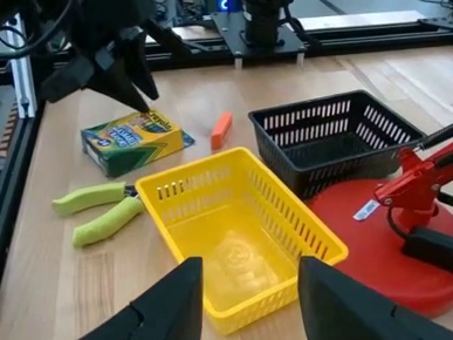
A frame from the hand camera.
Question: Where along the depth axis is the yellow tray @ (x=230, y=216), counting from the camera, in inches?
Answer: Around 15 in.

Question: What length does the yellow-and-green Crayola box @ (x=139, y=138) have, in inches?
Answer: I'd guess 4 in.

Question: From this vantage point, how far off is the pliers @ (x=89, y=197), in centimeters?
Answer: Estimated at 38 cm.

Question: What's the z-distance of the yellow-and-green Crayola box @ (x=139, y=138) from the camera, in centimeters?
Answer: That's 43 cm.

